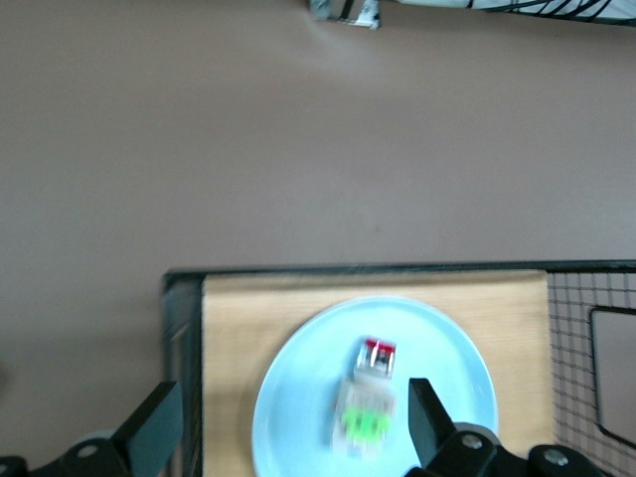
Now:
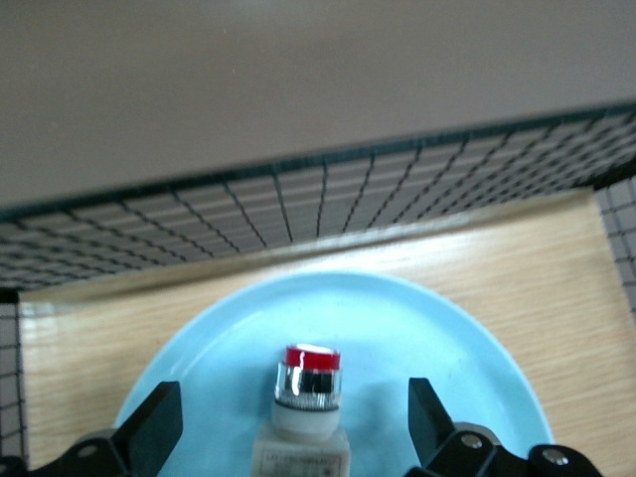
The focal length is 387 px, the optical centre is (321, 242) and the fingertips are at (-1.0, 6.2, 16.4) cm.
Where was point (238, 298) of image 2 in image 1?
[339, 309]
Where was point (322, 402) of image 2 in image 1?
[383, 373]
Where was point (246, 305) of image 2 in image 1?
[343, 312]
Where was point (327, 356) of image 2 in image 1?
[389, 348]
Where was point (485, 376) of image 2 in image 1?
[467, 370]
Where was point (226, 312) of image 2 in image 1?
[334, 313]
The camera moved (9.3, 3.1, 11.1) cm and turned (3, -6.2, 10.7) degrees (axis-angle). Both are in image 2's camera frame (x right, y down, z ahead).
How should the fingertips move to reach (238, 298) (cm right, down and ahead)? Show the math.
In image 1: (339, 309)
Lens distortion: small
Without the rotation = (339, 309) rotated by (-3, 6.2, -10.7) degrees = (396, 322)
Parallax in x = 396 - 238 = 158 px
Pixels from centre = 396 - 321 = 75 px
Depth = (focal length × move right - pixels from centre × move ahead) / parallax = (387 × 9.3 - 75 × 11.1) / 158 = (3599.1 - 832.5) / 158 = 2766.6 / 158 = 17.5 cm
Right of the camera = (x - centre x) × depth / focal length = (238 - 321) × 17.5 / 387 = -3.8 cm
Down from the camera = (y - centre y) × depth / focal length = (298 - 242) × 17.5 / 387 = 2.5 cm
Offset = (right, down, depth) - fingertips = (-3.8, 2.5, 17.5) - (-1.0, 6.2, 16.4) = (-2.8, -3.7, 1.1) cm
Between the fingers? no
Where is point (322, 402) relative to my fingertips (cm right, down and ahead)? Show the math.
In image 1: (383, 373)
Lens distortion: small
Without the rotation = (383, 373) rotated by (-3, 6.2, -10.7) degrees = (455, 381)
Parallax in x = 455 - 322 = 133 px
Pixels from centre = 455 - 321 = 134 px
Depth = (focal length × move right - pixels from centre × move ahead) / parallax = (387 × 9.3 - 134 × 11.1) / 133 = (3599.1 - 1487.4) / 133 = 2111.7 / 133 = 15.9 cm
Right of the camera = (x - centre x) × depth / focal length = (322 - 321) × 15.9 / 387 = 0.0 cm
Down from the camera = (y - centre y) × depth / focal length = (402 - 242) × 15.9 / 387 = 6.6 cm
Offset = (right, down, depth) - fingertips = (0.0, 6.6, 15.9) - (-1.0, 6.2, 16.4) = (1.0, 0.4, -0.5) cm
Between the fingers? yes
